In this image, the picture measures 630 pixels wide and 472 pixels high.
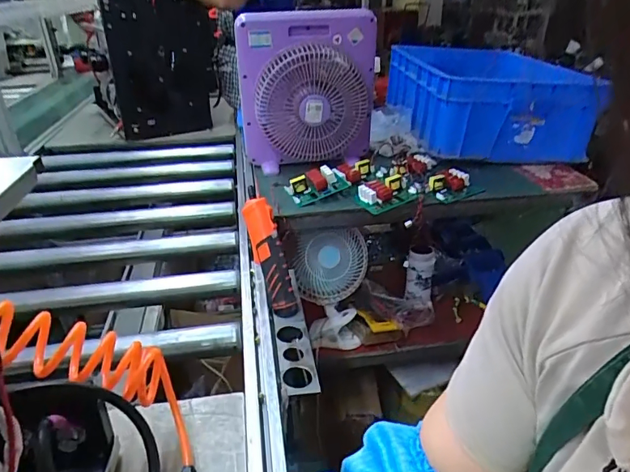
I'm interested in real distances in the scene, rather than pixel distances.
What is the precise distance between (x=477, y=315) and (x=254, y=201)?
83.3 centimetres

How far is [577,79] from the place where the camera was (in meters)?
1.048

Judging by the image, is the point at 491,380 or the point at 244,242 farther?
the point at 244,242

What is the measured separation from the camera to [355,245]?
107.4cm

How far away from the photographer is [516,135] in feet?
3.631

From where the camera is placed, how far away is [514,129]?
3.608 feet

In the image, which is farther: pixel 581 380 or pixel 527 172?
pixel 527 172

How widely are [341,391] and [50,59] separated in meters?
1.957

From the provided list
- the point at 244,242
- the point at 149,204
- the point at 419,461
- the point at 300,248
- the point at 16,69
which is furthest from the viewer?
the point at 16,69

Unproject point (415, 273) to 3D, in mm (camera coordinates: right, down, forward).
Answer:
(272, 101, 1248)

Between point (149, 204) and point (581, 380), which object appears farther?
point (149, 204)

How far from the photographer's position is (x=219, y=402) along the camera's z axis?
557mm

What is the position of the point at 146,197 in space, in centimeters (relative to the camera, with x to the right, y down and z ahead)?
(-41.1, -9.5, 112.6)

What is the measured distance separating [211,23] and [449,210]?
2.783ft

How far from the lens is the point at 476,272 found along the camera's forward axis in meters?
1.363

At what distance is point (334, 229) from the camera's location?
100.1 centimetres

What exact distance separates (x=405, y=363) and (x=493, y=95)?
0.710 metres

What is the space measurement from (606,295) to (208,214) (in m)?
0.929

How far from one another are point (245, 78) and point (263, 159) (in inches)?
7.24

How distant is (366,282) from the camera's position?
120.5 cm

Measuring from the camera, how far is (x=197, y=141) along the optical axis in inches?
55.36

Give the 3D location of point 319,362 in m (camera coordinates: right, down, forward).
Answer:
(0.011, 0.314, 1.148)

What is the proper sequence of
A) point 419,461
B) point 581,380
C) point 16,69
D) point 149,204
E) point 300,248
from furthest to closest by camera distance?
1. point 16,69
2. point 149,204
3. point 300,248
4. point 419,461
5. point 581,380
